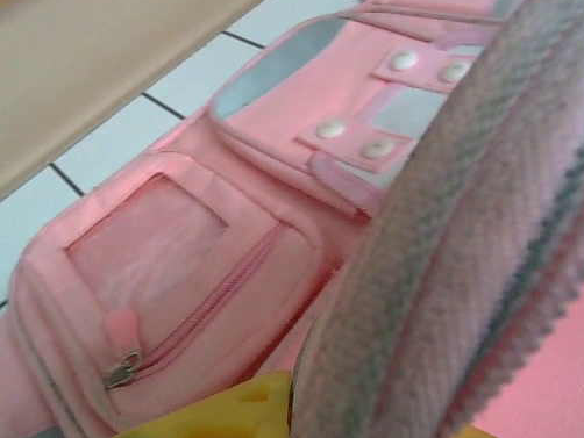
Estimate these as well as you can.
**Length of the straight line joining point (389,77) and point (26,206) in cm? Just the number.**
29.4

**So how far away from us is point (453,78) in this picture in cm? Just the number.**
23.3

**How much deeper does point (243,331) sit in the image than point (532,56) in cm? Just the number.**
14.1

**Please tell me the depth of point (396,31) as seen from the camera. I need it in cm. Just the number.**
27.4

**I need to know which of point (26,206) and point (478,131) is farther from the camera.**
point (26,206)

**Give the depth of point (389,77) relative to the camera. I need it in cm. Just the number.**
24.9

